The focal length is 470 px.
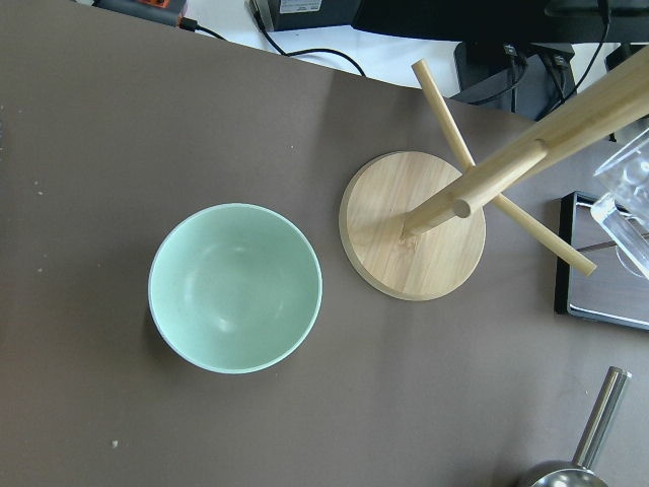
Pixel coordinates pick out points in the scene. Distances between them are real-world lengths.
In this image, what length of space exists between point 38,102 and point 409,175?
0.35 metres

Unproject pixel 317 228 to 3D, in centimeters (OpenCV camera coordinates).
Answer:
(-0.7, -1.3, 45.0)

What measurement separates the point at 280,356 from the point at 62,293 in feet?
0.64

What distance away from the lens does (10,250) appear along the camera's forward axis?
0.40m

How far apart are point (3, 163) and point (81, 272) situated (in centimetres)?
11.8

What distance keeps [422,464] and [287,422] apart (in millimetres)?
130

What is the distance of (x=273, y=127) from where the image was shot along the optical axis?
0.46 m

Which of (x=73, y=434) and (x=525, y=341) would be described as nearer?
(x=73, y=434)

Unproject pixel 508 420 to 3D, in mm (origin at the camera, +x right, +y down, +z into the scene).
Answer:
(176, 172, 450)

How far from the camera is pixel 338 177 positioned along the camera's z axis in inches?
18.27

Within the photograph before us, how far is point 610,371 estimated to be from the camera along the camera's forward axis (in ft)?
1.39

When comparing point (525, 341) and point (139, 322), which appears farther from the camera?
point (525, 341)

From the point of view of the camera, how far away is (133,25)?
0.45 metres

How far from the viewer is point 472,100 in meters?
0.57

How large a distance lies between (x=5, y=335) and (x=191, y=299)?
0.15 meters

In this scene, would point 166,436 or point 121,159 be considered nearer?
point 166,436

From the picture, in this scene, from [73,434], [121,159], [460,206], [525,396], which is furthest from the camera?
[525,396]

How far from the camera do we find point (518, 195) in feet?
1.64

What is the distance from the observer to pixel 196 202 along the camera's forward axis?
43.2cm

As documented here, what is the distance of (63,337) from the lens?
0.39 metres

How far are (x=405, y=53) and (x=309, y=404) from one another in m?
0.46

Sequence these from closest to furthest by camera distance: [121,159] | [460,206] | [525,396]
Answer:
[460,206]
[121,159]
[525,396]

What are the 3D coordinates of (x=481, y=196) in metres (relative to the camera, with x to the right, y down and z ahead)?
(0.069, -0.020, 0.210)
